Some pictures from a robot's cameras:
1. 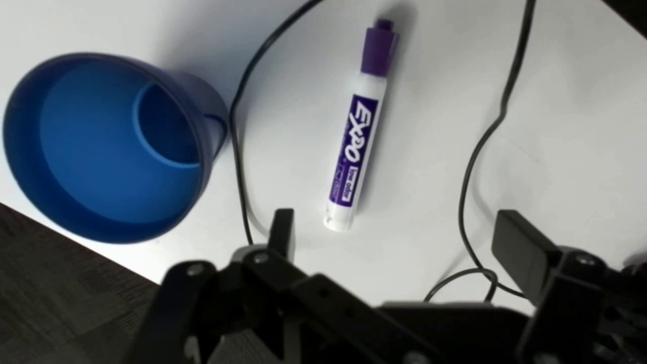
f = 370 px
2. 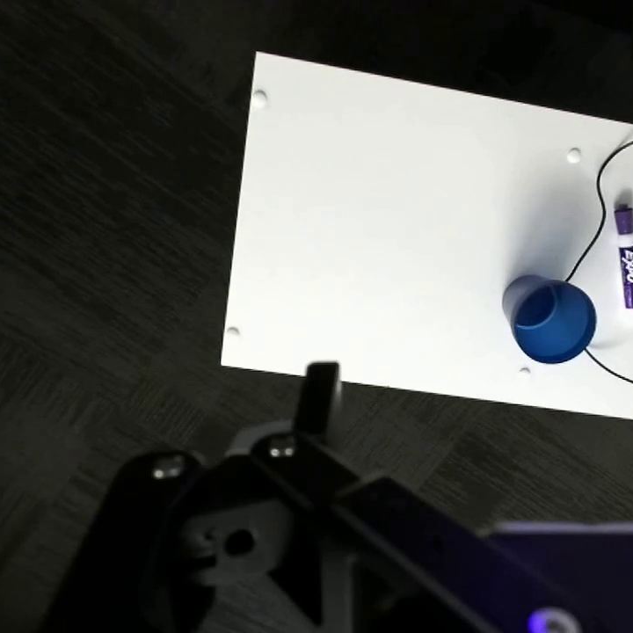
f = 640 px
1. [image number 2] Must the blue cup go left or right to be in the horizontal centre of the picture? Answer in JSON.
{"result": "left"}
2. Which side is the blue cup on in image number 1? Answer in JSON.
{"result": "left"}
